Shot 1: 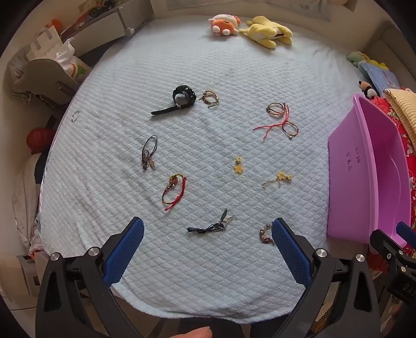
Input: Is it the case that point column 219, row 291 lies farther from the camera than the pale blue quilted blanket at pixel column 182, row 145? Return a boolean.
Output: false
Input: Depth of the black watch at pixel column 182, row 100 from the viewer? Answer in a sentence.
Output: In this image, the depth of the black watch at pixel column 182, row 100 is roughly 0.432m.
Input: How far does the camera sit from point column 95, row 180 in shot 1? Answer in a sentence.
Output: Point column 95, row 180 in shot 1 lies at roughly 0.379m from the camera.
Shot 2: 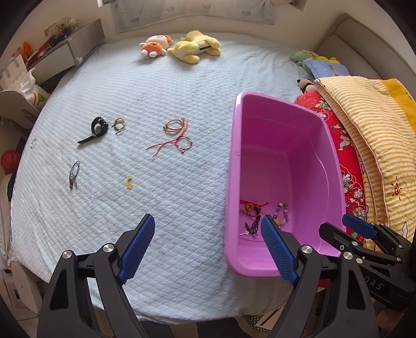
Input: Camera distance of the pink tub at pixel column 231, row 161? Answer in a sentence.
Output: The pink tub at pixel column 231, row 161 is at a depth of 0.248m.
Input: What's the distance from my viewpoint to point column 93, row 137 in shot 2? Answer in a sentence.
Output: The camera is separated from point column 93, row 137 in shot 2 by 0.437m.
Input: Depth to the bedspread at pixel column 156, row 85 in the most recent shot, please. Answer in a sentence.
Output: Looking through the camera, the bedspread at pixel column 156, row 85 in the most recent shot is about 0.548m away.
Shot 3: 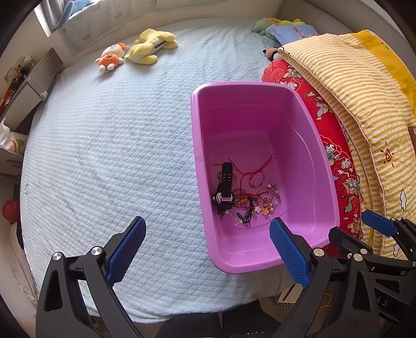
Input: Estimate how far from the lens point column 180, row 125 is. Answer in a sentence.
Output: In camera coordinates, point column 180, row 125 has a depth of 0.474m.
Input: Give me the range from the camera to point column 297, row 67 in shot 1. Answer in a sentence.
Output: From the lens, point column 297, row 67 in shot 1 is about 0.477m away.
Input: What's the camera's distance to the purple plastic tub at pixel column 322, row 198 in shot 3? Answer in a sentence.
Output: The purple plastic tub at pixel column 322, row 198 in shot 3 sits 0.264m from the camera.
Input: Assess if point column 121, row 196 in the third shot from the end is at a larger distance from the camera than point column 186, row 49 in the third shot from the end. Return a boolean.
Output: false
